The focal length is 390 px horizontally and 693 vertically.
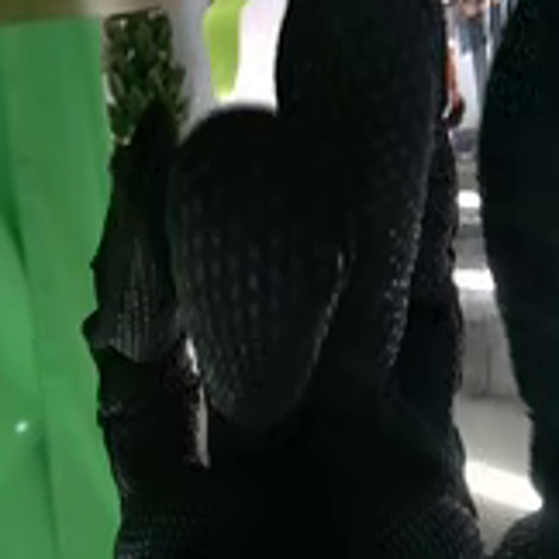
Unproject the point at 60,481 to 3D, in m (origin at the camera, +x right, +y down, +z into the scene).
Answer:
(-0.762, 0.395, 1.326)

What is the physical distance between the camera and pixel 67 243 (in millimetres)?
1337

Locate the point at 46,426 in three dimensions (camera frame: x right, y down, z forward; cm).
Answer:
(-78.7, 27.9, 128.9)

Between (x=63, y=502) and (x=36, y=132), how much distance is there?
2.343ft

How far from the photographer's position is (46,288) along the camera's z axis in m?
1.28

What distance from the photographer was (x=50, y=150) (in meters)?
1.28

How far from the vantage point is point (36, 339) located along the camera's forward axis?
1.26 metres

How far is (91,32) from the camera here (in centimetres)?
141.1

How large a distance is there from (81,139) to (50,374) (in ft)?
1.56

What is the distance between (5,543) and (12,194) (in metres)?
0.62

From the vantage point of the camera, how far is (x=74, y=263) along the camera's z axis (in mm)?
1359

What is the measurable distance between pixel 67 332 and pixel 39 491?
30.9 cm

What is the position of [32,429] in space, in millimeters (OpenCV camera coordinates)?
(-818, 280, 1262)

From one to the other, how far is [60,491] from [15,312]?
0.38 metres

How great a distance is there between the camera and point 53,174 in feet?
4.24

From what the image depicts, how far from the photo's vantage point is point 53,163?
1.29 meters

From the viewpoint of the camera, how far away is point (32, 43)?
4.048ft

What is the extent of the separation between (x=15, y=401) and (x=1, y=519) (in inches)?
8.09
